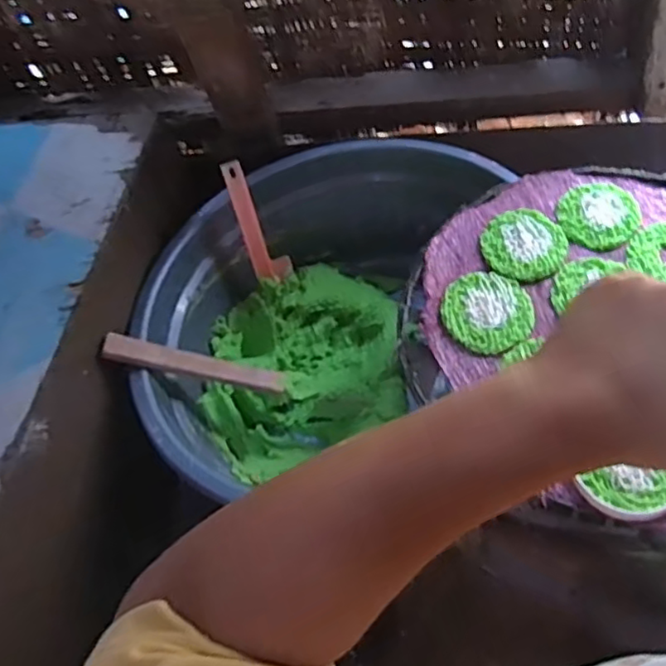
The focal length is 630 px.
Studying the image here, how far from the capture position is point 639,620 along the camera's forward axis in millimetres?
527

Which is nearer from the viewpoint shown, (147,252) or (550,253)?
(550,253)

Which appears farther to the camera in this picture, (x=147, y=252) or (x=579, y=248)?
(x=147, y=252)

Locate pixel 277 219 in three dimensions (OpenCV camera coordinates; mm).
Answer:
(-58, -140, 773)

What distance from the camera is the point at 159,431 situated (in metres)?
0.574

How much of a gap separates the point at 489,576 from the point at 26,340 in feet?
1.467

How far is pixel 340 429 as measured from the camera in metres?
0.707

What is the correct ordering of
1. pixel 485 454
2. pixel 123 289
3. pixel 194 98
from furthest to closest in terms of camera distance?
pixel 194 98 → pixel 123 289 → pixel 485 454

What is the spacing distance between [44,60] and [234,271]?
0.432 metres

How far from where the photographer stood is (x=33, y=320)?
58.0 cm

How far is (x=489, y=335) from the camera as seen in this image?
52.5 centimetres

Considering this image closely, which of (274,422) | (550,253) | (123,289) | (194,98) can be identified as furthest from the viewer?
(194,98)

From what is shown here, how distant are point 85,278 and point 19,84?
50.2 cm

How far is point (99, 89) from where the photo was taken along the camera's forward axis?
36.63 inches

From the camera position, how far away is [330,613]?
26.7cm

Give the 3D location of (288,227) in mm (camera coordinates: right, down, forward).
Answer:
(-45, -133, 784)

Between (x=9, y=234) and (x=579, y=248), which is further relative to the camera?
(x=9, y=234)

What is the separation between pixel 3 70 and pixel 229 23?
1.428 feet

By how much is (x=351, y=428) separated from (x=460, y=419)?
1.499ft

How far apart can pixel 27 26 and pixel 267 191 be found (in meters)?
0.398

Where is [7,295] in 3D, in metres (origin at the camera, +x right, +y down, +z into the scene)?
(-0.259, -0.039, 0.602)

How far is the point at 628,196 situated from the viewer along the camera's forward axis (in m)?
0.568

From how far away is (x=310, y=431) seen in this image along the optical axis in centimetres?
73.8
